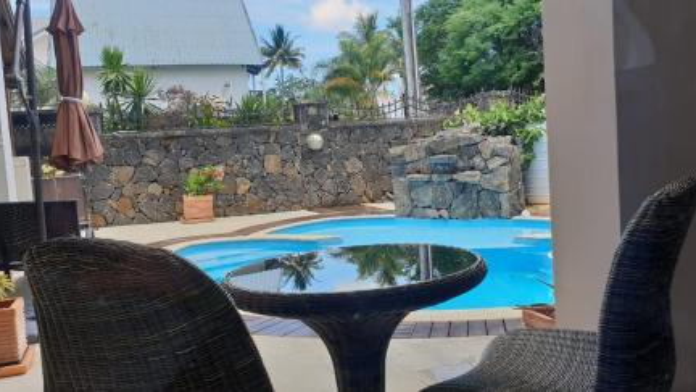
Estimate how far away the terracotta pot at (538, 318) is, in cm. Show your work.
Edge pixels: (522, 320), (555, 317)
True size ≈ 15.6 cm
Size in the image = √((555 - 522)² + (320 - 317)²) = 33 px
Focal length ≈ 650 px
Distance from the camera = focal length · true size / size in the image = 650 · 15.6 / 33 = 307.3 cm
